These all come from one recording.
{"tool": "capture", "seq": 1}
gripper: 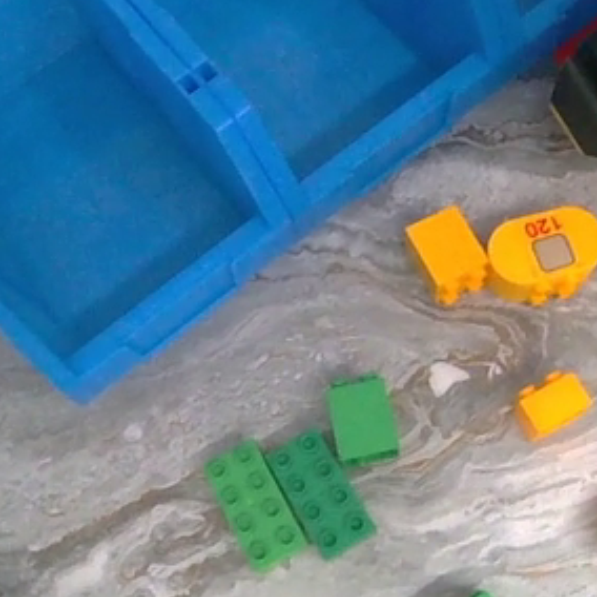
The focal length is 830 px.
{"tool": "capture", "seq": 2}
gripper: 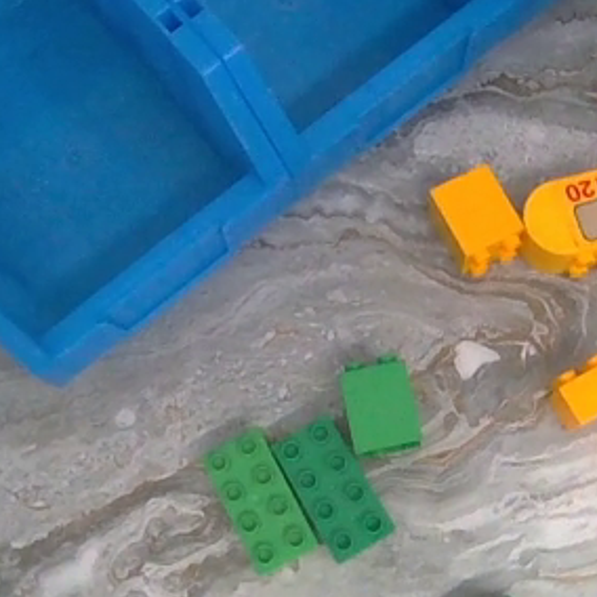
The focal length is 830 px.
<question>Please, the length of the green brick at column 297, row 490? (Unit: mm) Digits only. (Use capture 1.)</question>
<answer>62</answer>
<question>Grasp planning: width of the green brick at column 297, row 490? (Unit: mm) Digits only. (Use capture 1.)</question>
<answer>33</answer>
